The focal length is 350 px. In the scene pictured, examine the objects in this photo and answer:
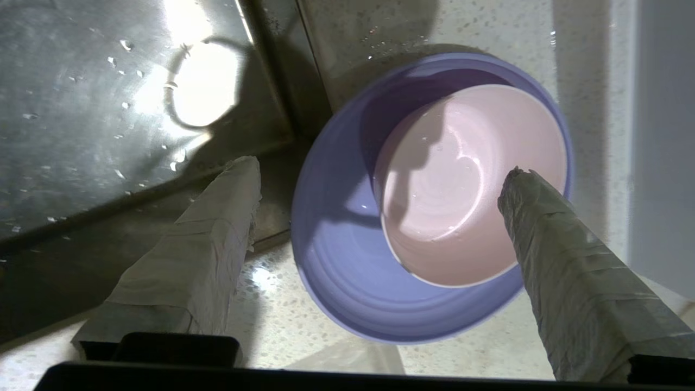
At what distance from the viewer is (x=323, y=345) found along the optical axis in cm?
25.6

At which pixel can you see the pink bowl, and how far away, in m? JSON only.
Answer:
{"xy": [467, 189], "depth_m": 0.230}

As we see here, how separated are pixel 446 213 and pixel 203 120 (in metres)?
0.28

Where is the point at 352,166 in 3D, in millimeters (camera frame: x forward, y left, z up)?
(201, -1, 17)

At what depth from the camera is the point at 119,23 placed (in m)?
0.34

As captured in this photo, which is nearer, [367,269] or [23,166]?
[367,269]

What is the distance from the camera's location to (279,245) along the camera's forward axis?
224 mm

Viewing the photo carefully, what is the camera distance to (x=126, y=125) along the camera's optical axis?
0.36 metres

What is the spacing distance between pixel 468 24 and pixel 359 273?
0.555ft

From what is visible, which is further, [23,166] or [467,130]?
[23,166]

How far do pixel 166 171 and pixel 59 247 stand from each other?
0.14 meters

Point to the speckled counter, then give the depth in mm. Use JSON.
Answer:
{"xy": [271, 325], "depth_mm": 241}

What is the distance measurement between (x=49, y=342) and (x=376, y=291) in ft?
0.66

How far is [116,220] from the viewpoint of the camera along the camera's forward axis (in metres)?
0.38

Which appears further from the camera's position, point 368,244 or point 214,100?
point 214,100

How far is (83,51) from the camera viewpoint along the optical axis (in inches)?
13.45

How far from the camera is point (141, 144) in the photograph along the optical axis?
1.222ft

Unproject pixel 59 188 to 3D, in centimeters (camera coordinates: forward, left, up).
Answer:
(36.6, 30.7, 0.9)

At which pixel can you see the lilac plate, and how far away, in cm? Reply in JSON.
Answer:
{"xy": [337, 271], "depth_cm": 21.7}

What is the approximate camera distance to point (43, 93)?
343mm
